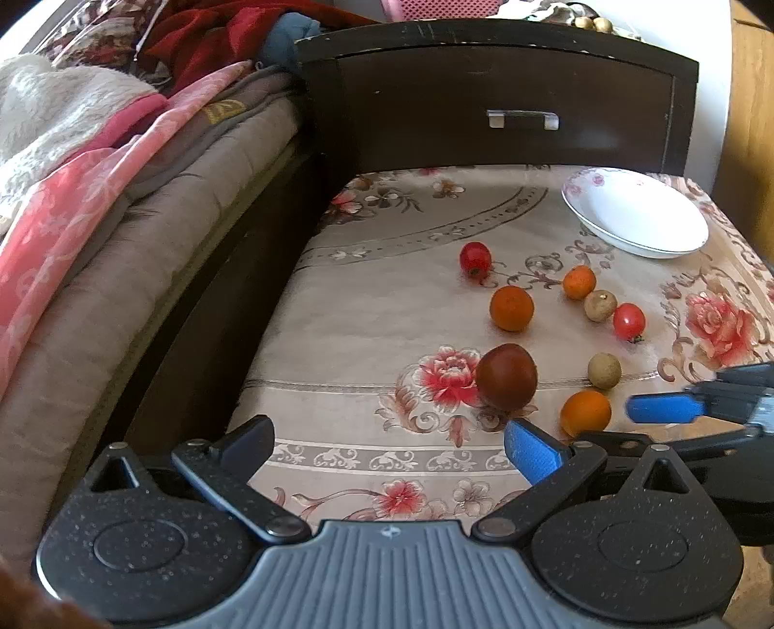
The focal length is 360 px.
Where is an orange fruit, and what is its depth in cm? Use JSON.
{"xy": [512, 308], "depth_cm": 26.0}
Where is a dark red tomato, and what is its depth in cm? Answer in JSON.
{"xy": [474, 256], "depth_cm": 30.7}
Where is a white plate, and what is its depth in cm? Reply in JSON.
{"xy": [635, 213], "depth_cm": 34.7}
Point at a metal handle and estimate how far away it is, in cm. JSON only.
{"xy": [496, 116], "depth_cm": 37.3}
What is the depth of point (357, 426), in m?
0.235
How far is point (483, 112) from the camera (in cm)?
38.6
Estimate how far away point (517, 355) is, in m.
0.214
